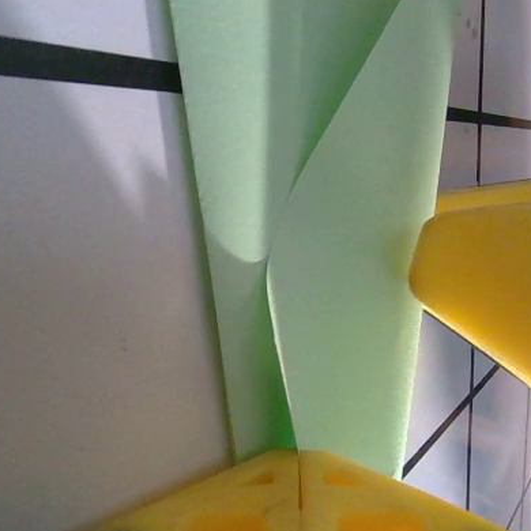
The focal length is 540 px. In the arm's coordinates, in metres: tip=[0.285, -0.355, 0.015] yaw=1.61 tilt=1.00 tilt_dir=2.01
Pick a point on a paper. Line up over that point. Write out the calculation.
Paper: at (316, 78)
Spot straight below the gripper: (257, 466)
Gap right in the picture ≈ 0.014 m
Gap up in the picture ≈ 0.071 m
Picture right, in the arm's axes = (cos(yaw), sin(yaw)) = (cos(1.61), sin(1.61)) = (-0.039, 0.999)
Picture up, in the arm's axes = (-sin(yaw), cos(yaw)) = (-0.999, -0.039)
Move = gap right * picture right + gap up * picture up = 0.014 * (-0.039, 0.999) + 0.071 * (-0.999, -0.039) = (-0.071, 0.011) m
Target = tip + move = (0.285, -0.355) + (-0.071, 0.011) = (0.214, -0.344) m
Length of the move = sqrt((-0.071)^2 + 0.011^2) = 0.072 m
Lined up before the move (within 0.02 m)? 0.072 >= 0.02, so no
